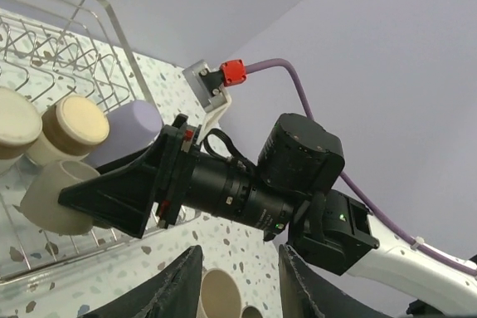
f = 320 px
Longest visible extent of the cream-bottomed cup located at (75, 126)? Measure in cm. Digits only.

10.5

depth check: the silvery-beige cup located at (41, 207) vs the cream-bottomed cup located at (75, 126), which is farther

cream-bottomed cup

